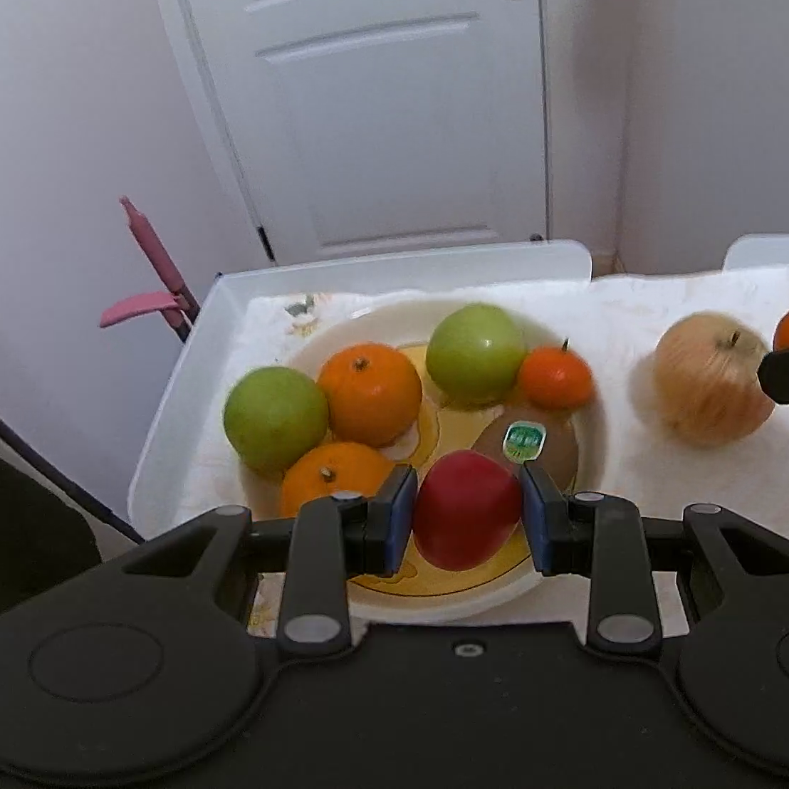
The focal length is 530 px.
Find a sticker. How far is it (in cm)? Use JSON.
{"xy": [525, 440], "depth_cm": 24.2}
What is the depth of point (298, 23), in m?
0.938
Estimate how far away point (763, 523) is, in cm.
24.1
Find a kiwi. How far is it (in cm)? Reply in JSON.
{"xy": [560, 449], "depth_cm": 24.3}
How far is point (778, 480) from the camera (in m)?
0.256
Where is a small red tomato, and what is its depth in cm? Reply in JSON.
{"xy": [556, 379], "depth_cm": 25.9}
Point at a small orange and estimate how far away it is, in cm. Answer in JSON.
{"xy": [370, 385], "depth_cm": 27.0}
